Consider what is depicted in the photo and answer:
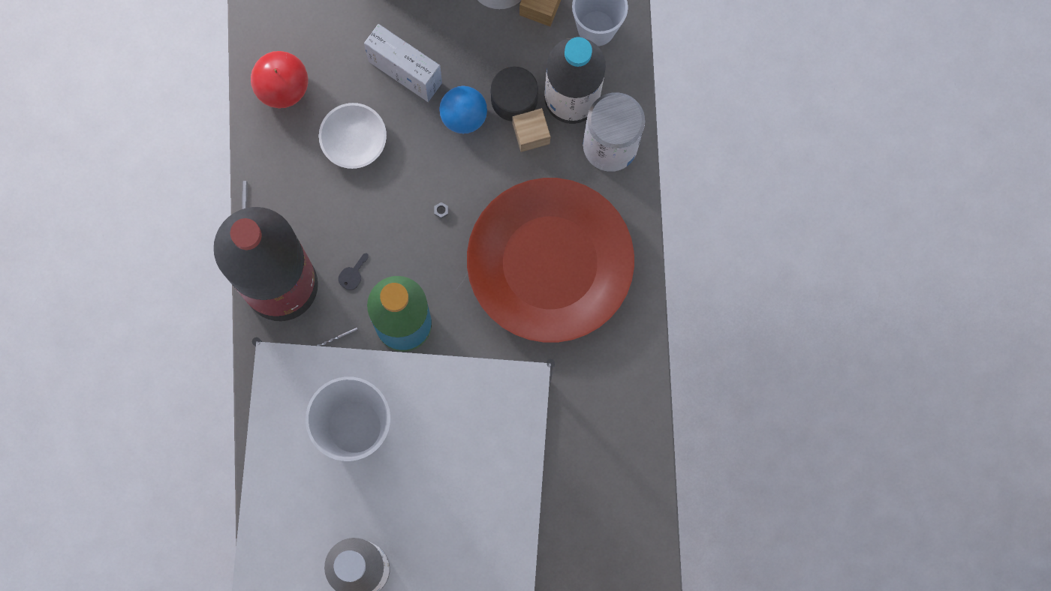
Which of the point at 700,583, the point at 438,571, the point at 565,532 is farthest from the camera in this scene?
the point at 700,583

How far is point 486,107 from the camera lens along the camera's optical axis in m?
2.198

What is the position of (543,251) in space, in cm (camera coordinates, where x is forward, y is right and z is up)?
(220.3, 2.2, 5.2)

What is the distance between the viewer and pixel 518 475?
6.509ft

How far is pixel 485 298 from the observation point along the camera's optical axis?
217.6 centimetres

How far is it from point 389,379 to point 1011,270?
1.387 meters

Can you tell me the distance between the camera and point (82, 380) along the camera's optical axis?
296.5 centimetres

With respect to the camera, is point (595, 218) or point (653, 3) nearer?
point (595, 218)

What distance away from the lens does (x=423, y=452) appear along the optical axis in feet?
6.519

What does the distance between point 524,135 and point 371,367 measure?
1.205 ft

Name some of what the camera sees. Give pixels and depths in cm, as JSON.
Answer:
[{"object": "bottle", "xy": [573, 79], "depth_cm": 208.3}, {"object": "box", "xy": [403, 62], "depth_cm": 216.4}]

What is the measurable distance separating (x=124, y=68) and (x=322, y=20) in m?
0.901

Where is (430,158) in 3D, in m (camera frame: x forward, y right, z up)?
(2.224, -0.114, 0.164)

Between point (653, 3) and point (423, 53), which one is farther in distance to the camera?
point (653, 3)

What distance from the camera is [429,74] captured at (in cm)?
216.2

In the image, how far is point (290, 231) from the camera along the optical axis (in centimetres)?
196.5

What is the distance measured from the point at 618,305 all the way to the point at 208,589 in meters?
1.059

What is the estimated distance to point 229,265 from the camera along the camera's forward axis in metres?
1.944
